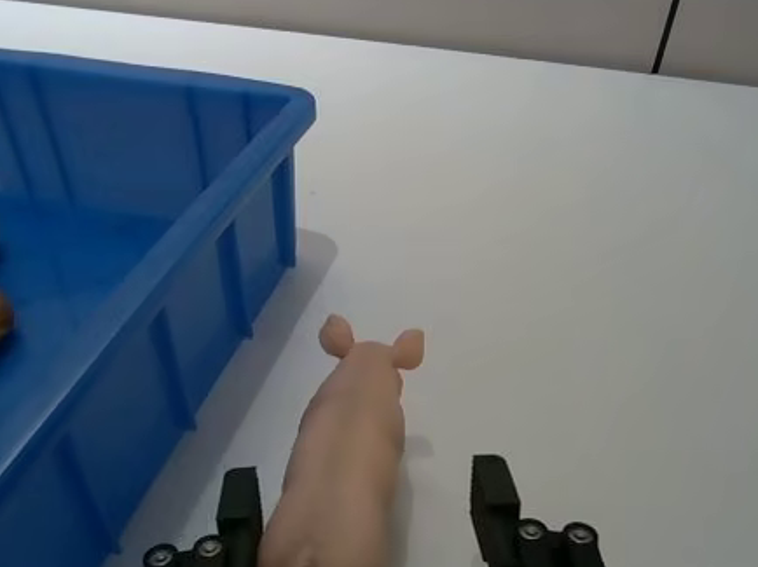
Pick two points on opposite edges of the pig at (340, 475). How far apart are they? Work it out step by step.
True size ≈ 2.7 cm
Endpoints: (287, 468), (398, 484)
Apparent size = √((398 - 287)² + (484 - 468)²) = 112 px
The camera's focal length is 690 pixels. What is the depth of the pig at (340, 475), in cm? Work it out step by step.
Depth = focal length · true size / apparent size = 690 · 2.7 / 112 = 16.6 cm
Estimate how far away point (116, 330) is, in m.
0.163
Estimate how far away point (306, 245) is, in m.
0.309
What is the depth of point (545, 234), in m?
0.317
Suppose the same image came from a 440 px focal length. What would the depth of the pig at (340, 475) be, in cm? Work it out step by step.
Depth = focal length · true size / apparent size = 440 · 2.7 / 112 = 10.6 cm
